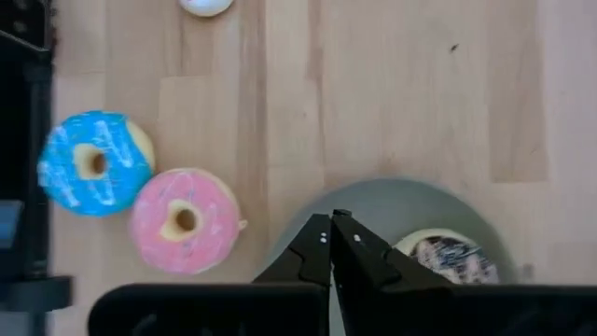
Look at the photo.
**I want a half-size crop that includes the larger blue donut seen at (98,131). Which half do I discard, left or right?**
Right

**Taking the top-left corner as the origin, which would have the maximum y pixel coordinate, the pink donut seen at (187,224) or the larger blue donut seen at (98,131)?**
The pink donut

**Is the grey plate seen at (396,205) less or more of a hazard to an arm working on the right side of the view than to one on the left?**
More

